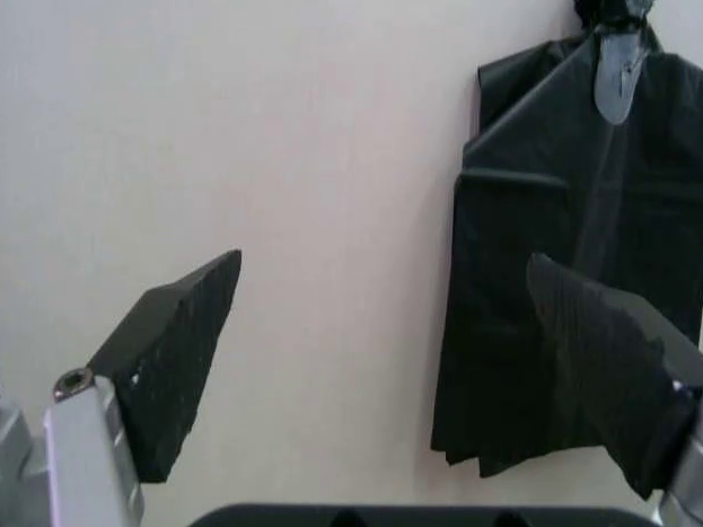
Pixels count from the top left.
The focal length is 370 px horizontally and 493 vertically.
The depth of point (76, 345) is 34.8cm.
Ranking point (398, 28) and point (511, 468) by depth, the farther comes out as point (511, 468).
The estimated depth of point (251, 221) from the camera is 35.7cm.
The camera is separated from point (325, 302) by 38.6cm.
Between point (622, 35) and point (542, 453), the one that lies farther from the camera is point (542, 453).
